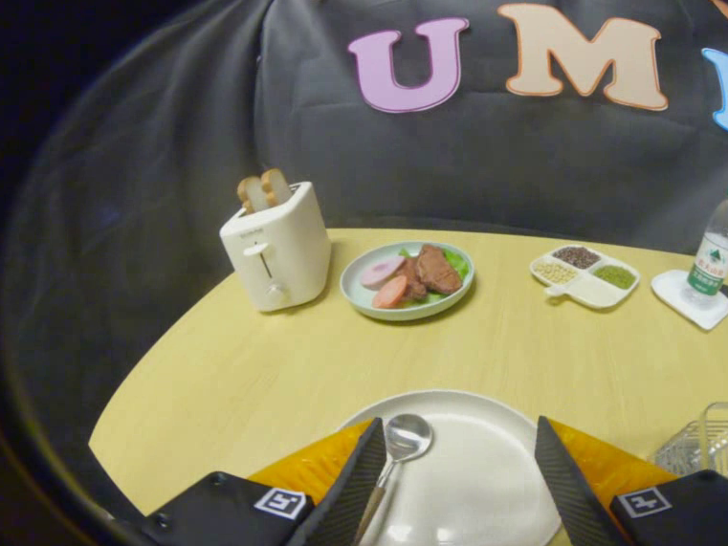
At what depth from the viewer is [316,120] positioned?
756 millimetres

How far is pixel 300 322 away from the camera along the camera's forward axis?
50.3 centimetres

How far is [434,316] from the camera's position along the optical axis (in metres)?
0.44

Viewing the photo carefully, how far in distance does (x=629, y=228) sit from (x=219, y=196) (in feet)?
3.75

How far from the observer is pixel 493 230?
0.70 meters

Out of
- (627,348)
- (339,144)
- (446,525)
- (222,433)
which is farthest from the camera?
(339,144)

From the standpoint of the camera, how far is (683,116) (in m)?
0.30

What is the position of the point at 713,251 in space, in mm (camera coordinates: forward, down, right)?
(232, -62, 473)

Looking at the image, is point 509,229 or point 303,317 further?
point 509,229

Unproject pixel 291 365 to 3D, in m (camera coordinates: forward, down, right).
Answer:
(0.416, 0.141, -0.109)

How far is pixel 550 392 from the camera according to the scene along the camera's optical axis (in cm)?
26.7

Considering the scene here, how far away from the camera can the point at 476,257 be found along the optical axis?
55.8cm

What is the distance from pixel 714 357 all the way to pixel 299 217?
667mm

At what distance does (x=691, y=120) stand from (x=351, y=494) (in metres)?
0.81

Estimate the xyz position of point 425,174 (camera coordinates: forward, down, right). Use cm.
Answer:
(70.6, -27.0, 12.9)

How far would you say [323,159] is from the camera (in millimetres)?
816

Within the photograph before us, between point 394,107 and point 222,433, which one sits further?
point 394,107

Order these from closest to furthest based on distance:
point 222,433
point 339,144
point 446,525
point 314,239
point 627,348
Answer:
point 446,525
point 627,348
point 222,433
point 314,239
point 339,144

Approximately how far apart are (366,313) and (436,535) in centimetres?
34.4

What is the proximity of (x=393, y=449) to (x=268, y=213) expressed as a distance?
16.40 inches

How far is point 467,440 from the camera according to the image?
24.0 cm

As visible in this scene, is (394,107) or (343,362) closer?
(343,362)

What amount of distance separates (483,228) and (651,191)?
1.361 ft
